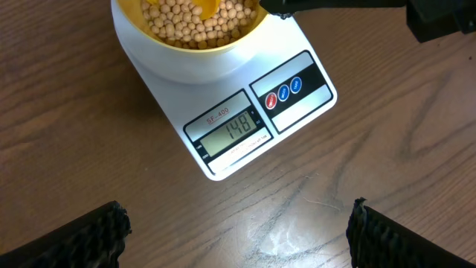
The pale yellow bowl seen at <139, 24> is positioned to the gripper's left.
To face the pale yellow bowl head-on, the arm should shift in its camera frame up.
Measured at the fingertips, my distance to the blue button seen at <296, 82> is 6.6 inches.
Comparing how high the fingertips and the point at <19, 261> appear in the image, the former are higher.
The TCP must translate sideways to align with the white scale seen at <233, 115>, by 0.2 inches to the left.
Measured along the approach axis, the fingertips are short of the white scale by 5.4 inches.
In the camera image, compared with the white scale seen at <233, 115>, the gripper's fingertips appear lower.
